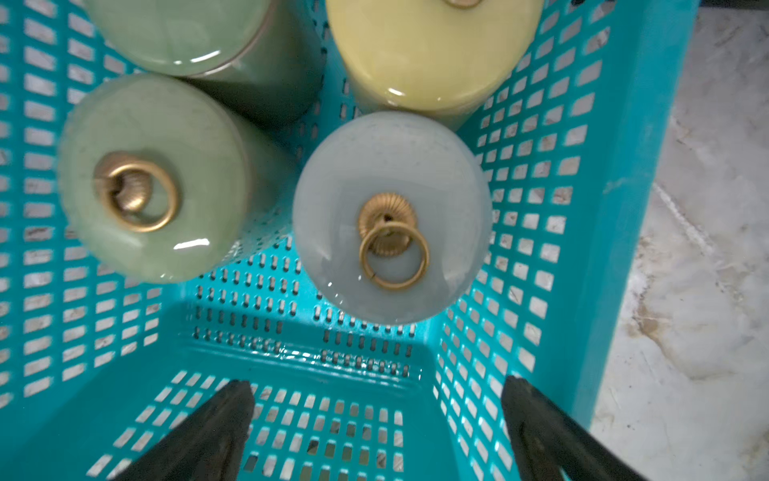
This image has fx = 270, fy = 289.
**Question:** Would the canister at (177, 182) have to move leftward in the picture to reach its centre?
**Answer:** no

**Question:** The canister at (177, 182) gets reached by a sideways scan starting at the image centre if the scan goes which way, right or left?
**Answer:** left

